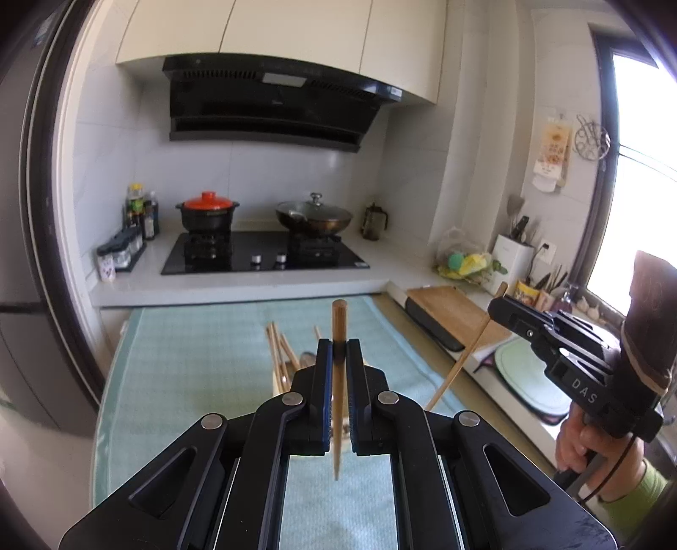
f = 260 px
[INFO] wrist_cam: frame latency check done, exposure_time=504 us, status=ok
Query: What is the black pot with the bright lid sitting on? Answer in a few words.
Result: the black stove
Query: Which has the larger distance to the camera, the pale green cloth at (191, 359) or the wok at (314, 218)?
Result: My answer is the wok.
Query: Can you tell how far the point at (458, 154) is from the camera (cm)?
Result: I'd say 89.5 cm.
Query: I want to know how far the pale green cloth at (191, 359) is from the point at (126, 201). In cm, please.
Result: About 80.2 cm.
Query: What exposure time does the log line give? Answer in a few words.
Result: 504 us
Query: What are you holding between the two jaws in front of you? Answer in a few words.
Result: a wooden stick
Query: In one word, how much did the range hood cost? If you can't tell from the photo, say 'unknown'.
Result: unknown
